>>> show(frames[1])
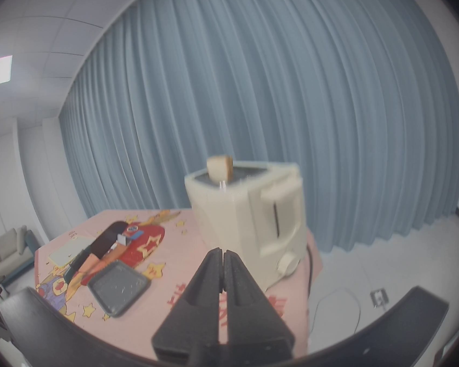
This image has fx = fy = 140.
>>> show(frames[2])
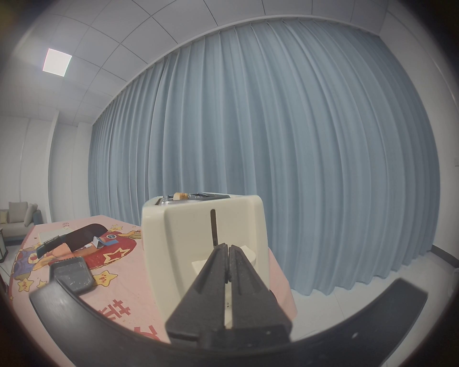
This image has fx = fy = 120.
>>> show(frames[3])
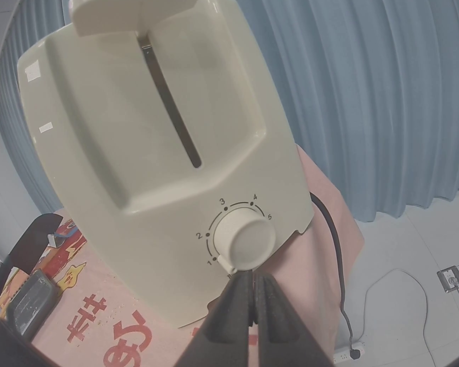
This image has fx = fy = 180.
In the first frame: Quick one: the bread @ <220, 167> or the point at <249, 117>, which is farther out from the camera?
the point at <249, 117>
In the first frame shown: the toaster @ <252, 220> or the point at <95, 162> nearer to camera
the toaster @ <252, 220>
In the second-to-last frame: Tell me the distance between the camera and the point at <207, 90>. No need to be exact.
90 cm
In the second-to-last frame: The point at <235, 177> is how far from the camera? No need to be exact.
88 cm
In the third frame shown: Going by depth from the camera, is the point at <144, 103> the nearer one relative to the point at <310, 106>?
yes
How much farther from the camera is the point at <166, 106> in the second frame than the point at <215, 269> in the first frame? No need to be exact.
95 cm
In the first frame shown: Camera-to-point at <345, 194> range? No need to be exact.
80 cm
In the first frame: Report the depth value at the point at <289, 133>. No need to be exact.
80 cm
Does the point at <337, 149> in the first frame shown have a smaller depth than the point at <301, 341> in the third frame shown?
no
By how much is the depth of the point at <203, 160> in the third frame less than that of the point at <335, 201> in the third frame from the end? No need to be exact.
74 cm
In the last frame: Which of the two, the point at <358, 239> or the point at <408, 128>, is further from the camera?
the point at <408, 128>
